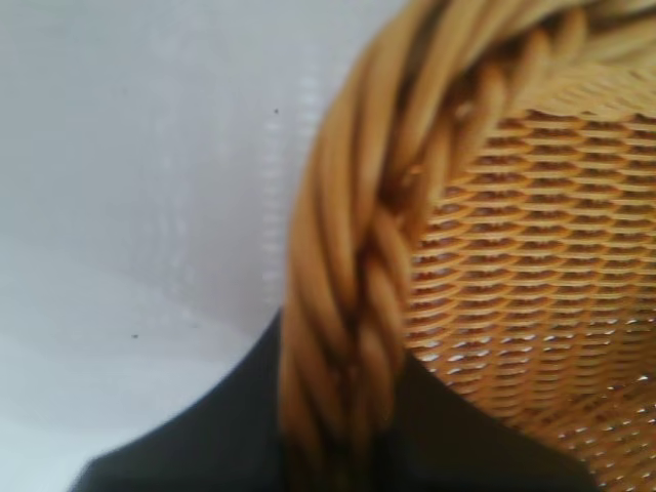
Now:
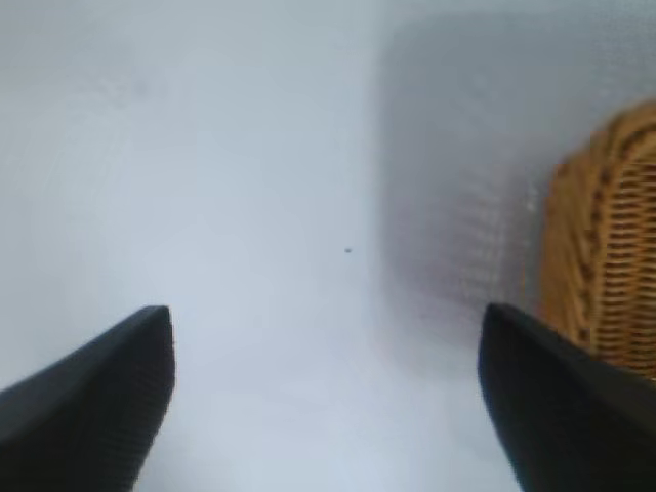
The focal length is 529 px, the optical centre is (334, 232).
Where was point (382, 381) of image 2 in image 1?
[85, 422]
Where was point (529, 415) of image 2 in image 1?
on the gripper
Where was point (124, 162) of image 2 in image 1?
out of view
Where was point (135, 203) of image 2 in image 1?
out of view
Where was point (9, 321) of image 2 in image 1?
out of view
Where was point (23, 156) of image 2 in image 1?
out of view
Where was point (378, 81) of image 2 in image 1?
out of view
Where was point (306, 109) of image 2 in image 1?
out of view
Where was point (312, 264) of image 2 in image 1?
out of view
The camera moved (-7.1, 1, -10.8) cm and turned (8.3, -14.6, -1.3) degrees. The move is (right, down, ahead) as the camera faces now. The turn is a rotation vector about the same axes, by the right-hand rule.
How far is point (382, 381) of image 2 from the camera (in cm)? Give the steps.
In image 1: (85, 422)
Lens distortion: small
Corrected for the turn = (85, 422) rotated by (-8.3, 14.6, 1.3) degrees = (220, 489)
Disparity in x = 220 - 382 = -162 px
Pixels from centre = 220 - 334 = -114 px
Depth = (focal length * move right - pixels from centre * move ahead) / disparity = (529 * (-7.1) - (-114) * (-10.8)) / (-162) = (-3755.9 - 1231.2) / (-162) = -4987.1 / (-162) = 30.8 cm
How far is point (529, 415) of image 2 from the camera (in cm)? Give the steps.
In image 1: it moves with the camera, so can't triangulate
Depth ≈ 10.0 cm
